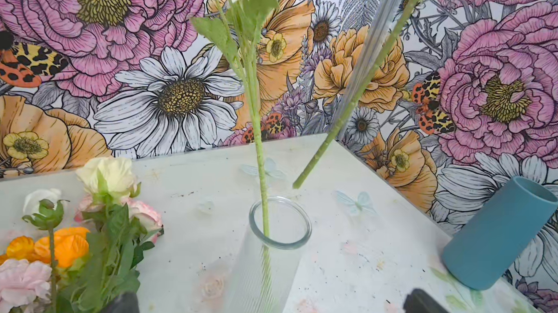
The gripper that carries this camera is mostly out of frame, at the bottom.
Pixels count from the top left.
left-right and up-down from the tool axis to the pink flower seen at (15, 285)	left: 276 mm and down: 167 mm
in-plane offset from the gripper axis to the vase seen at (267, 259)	left: 3 mm and down: 123 mm
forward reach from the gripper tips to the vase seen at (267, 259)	136 mm
